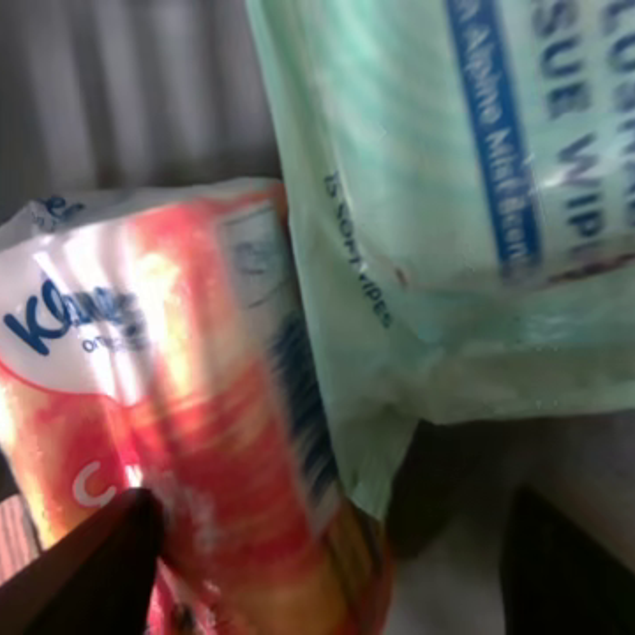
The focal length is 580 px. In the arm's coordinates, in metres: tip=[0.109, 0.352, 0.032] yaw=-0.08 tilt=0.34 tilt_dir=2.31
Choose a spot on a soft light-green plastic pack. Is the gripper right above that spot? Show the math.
Soft light-green plastic pack: at (574, 164)
Spot straight below the gripper: (301, 521)
Gap right in the picture ≈ 0.033 m
Gap up in the picture ≈ 0.057 m
Picture right, in the arm's axes = (cos(yaw), sin(yaw)) = (cos(-0.08), sin(-0.08)) = (0.997, -0.080)
Picture up, in the arm's axes = (-sin(yaw), cos(yaw)) = (0.080, 0.997)
Move = gap right × picture right + gap up × picture up = 0.033 × (0.997, -0.080) + 0.057 × (0.080, 0.997) = (0.037, 0.054) m
Target = tip + move = (0.109, 0.352) + (0.037, 0.054) = (0.146, 0.406) m
Length of the move = √(0.037² + 0.054²) = 0.065 m
Lined up (within 0.02 m)? 0.065 ≥ 0.02, so no
